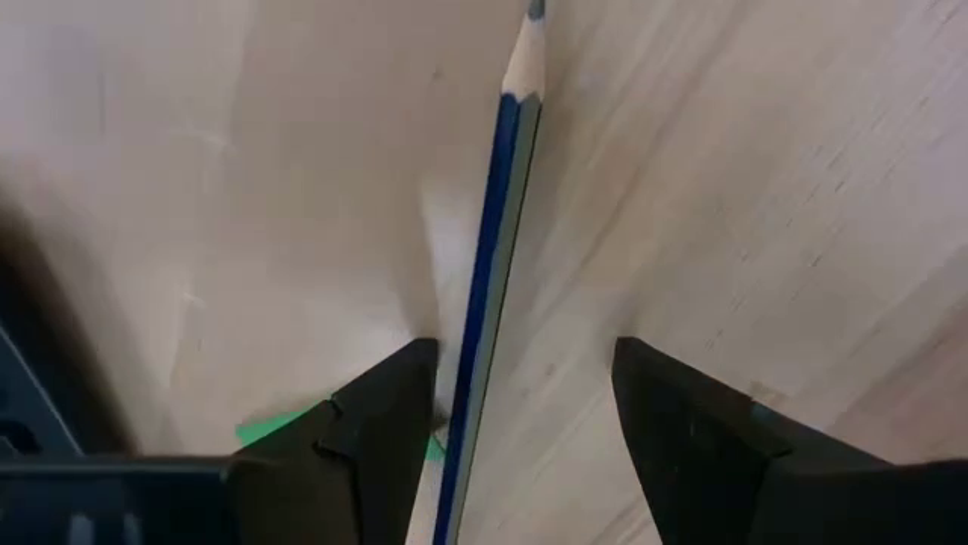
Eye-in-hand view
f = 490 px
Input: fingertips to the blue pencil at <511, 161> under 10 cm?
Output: yep
